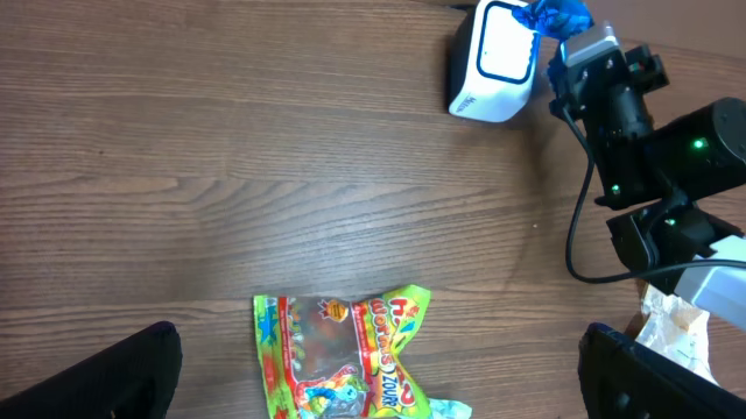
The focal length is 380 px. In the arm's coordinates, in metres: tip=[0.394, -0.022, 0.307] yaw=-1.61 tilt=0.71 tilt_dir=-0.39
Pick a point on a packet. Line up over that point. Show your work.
Packet: pixel (332, 341)
Where the gripper would land: (285, 301)
Error right in the picture ≈ 0.043 m
Error up in the picture ≈ -0.036 m
Picture right, in the arm's axes = (cos(yaw), sin(yaw)) = (cos(-1.61), sin(-1.61)) = (-0.039, -0.999)
Picture up, in the arm's axes = (-sin(yaw), cos(yaw)) = (0.999, -0.039)
Move = error right × picture right + error up × picture up = 0.043 × (-0.039, -0.999) + (-0.036) × (0.999, -0.039) = (-0.038, -0.042) m
Goal = tip + move = (0.394, -0.022) + (-0.038, -0.042) = (0.356, -0.064) m
Distance to move = √((-0.038)² + (-0.042)²) = 0.057 m
Lined up to begin with (within 0.02 m)? 0.057 ≥ 0.02, so no
